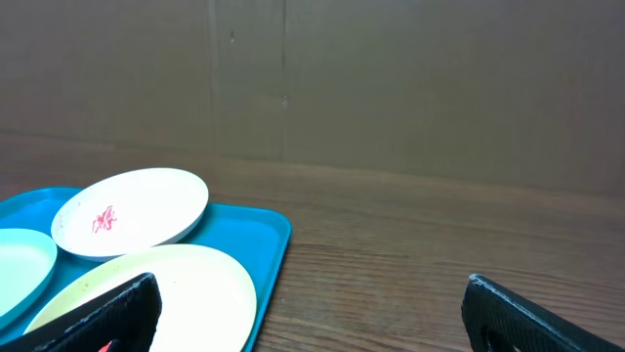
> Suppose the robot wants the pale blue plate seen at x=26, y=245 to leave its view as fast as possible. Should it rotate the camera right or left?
Right
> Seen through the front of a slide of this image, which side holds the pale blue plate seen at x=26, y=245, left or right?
Left
